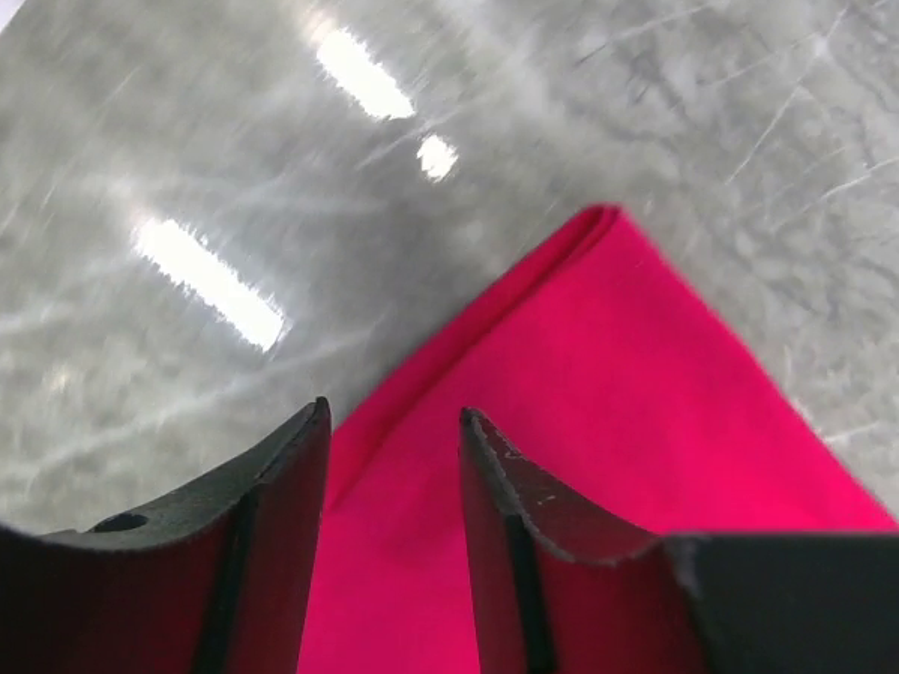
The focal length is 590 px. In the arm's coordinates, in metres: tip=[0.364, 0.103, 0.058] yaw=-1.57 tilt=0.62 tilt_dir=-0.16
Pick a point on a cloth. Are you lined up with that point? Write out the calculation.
Cloth: pixel (590, 353)
Where the gripper would land if lowered straight down: (384, 363)
Gap right in the picture ≈ 0.068 m
Gap up in the picture ≈ 0.003 m
Picture right, in the arm's axes = (cos(yaw), sin(yaw)) = (cos(-1.57), sin(-1.57)) = (0.001, -1.000)
Picture up, in the arm's axes = (-sin(yaw), cos(yaw)) = (1.000, 0.001)
Move = gap right * picture right + gap up * picture up = 0.068 * (0.001, -1.000) + 0.003 * (1.000, 0.001) = (0.003, -0.068) m
Goal = tip + move = (0.364, 0.103) + (0.003, -0.068) = (0.367, 0.035) m
Distance to move = sqrt(0.003^2 + (-0.068)^2) = 0.068 m
Lined up (within 0.02 m)? 0.068 >= 0.02, so no
